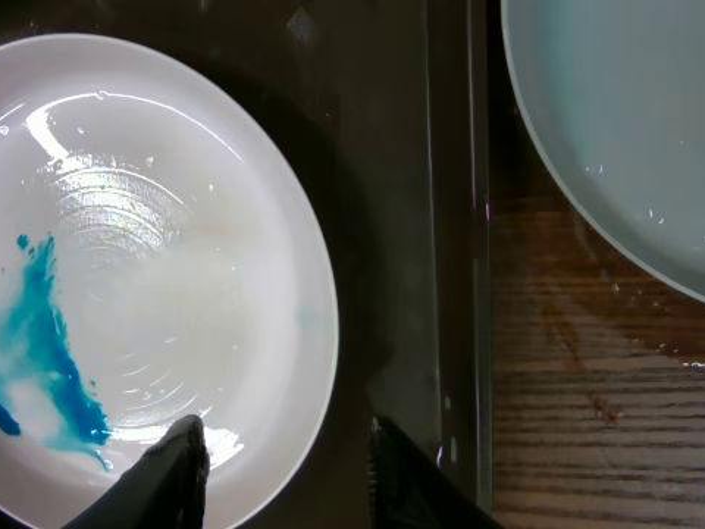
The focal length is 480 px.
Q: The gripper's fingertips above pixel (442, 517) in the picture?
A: Yes.
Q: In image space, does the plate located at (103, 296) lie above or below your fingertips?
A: The plate located at (103, 296) appears above the fingertips in the photo.
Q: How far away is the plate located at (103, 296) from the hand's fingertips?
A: Around 116 millimetres to the plate located at (103, 296).
